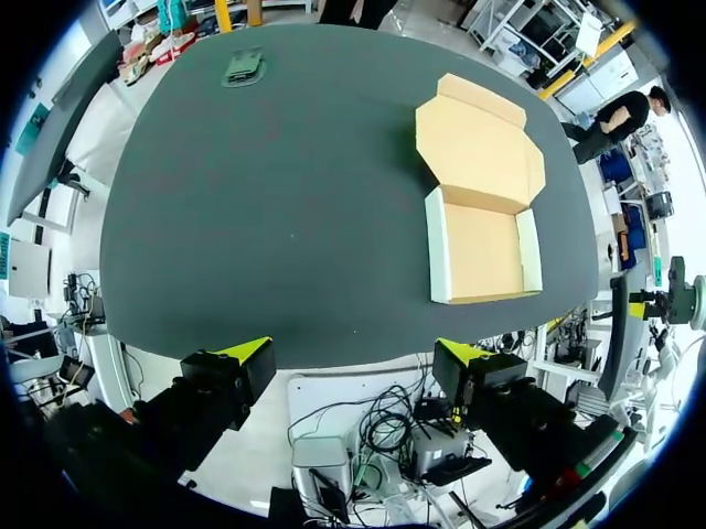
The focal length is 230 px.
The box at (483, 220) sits 320 millimetres from the camera.
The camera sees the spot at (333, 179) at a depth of 288 millimetres.
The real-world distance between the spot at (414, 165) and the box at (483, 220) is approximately 138 millimetres.
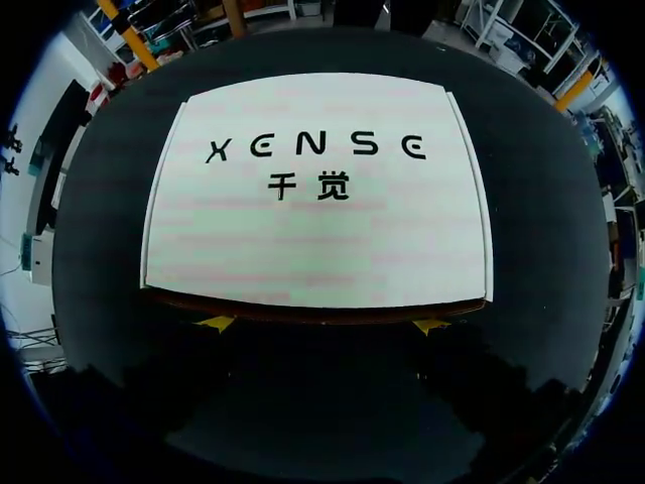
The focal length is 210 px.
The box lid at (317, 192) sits 87 millimetres from the camera.
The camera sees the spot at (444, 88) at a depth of 150 millimetres.
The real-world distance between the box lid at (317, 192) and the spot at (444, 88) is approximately 192 millimetres.
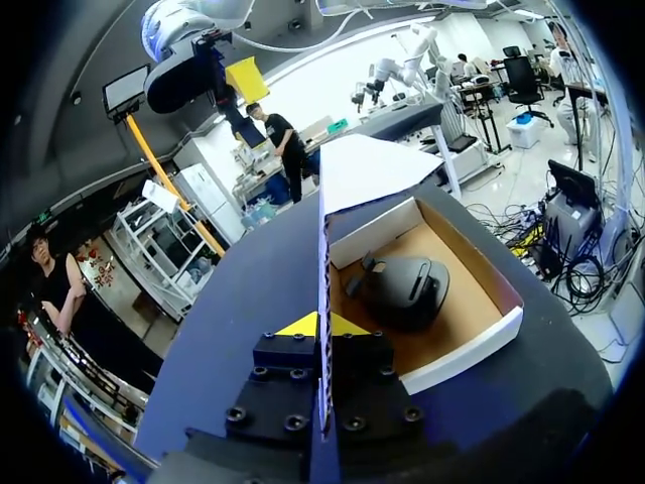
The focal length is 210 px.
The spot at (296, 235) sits 478 millimetres from the camera.
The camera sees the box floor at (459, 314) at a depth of 143 millimetres.
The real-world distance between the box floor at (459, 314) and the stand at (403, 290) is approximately 55 millimetres.
